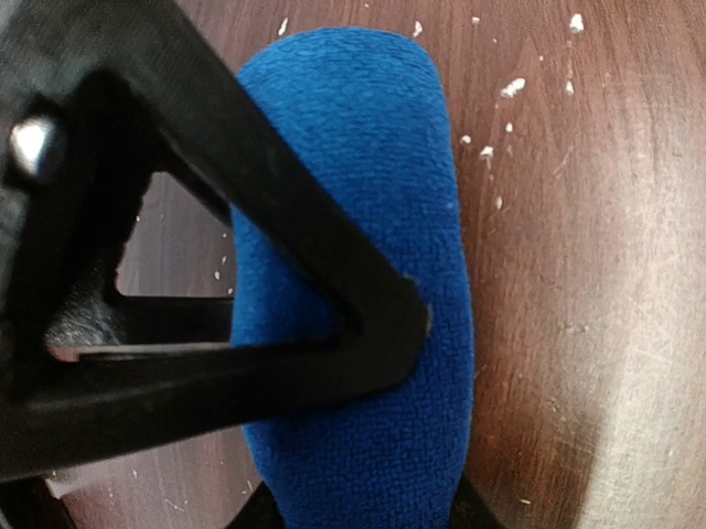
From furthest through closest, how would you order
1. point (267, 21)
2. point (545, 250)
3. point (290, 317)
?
point (267, 21) > point (545, 250) > point (290, 317)

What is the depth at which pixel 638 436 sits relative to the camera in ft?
0.25

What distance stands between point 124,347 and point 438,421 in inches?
2.91

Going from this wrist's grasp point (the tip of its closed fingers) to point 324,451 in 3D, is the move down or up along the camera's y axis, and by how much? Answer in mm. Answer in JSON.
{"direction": "up", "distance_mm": 20}

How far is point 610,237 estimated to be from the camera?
3.23 inches

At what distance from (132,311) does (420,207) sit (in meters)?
0.07

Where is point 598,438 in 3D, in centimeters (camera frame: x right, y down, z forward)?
(6.4, 4.4, 8.1)

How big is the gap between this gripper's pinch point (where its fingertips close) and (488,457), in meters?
0.04

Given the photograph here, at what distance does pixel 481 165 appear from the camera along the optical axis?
0.322ft

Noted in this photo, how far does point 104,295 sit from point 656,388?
0.14 meters

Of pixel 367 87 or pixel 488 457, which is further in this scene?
pixel 488 457

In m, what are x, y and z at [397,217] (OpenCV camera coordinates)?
(0.006, -0.011, 0.067)

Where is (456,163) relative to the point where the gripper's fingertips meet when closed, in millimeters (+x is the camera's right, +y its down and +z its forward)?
(26, -85, 8)

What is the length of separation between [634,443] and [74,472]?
1.374 feet

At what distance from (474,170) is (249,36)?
0.413ft

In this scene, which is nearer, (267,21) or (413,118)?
(413,118)

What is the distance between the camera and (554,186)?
8.9 centimetres

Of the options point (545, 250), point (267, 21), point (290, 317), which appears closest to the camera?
point (290, 317)

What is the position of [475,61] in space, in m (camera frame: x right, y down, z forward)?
(0.035, -0.066, 0.098)

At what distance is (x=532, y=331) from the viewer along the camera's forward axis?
9.1 cm

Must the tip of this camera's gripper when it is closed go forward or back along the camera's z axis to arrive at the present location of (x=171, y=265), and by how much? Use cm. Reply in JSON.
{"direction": "forward", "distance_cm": 6.6}

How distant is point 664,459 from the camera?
7.1 cm

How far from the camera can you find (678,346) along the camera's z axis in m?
0.07

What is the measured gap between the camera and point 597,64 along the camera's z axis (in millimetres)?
82

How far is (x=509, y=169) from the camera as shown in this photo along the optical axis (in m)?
0.10

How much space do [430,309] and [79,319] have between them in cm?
7.8
